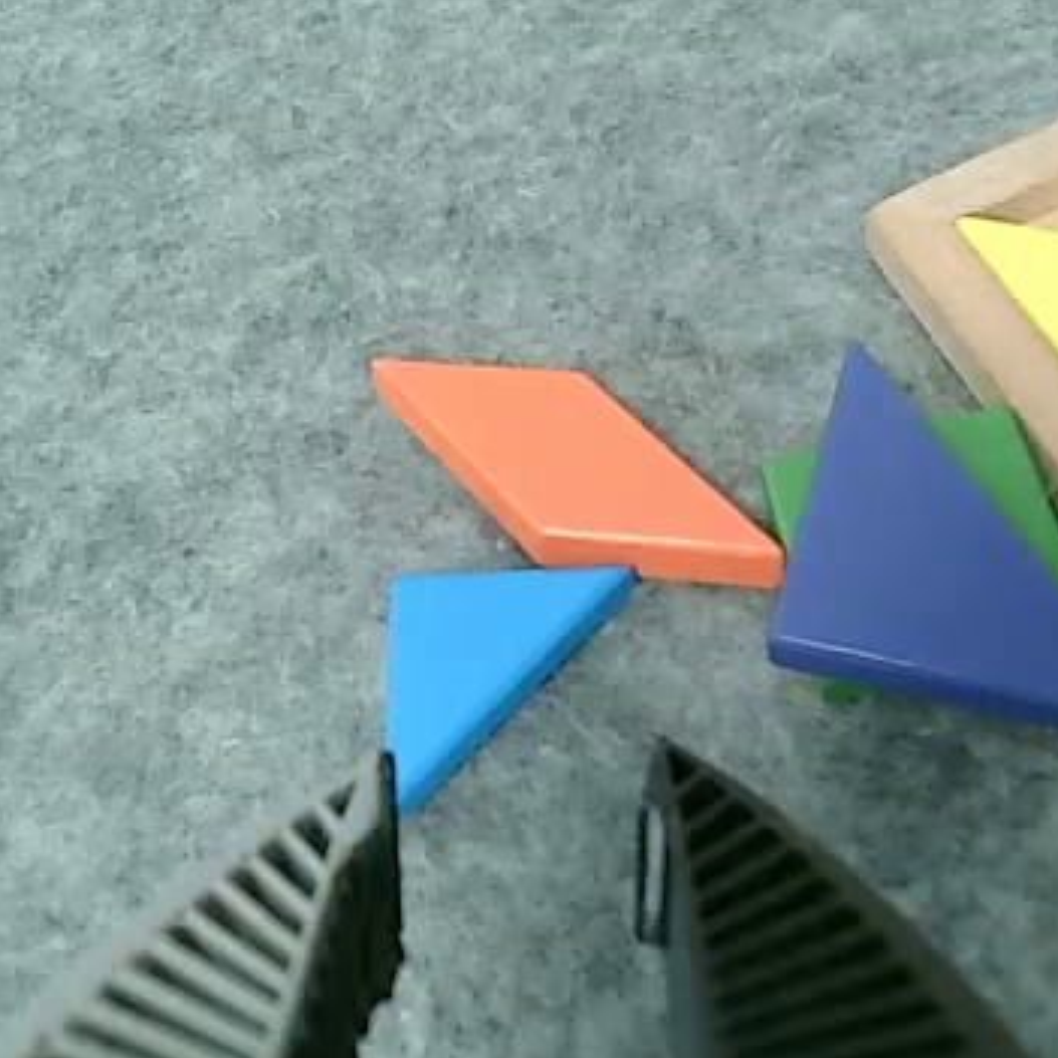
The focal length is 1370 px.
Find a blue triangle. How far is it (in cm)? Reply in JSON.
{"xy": [911, 592], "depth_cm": 16.4}
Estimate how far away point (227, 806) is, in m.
0.176
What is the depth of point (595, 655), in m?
0.181
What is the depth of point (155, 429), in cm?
20.5
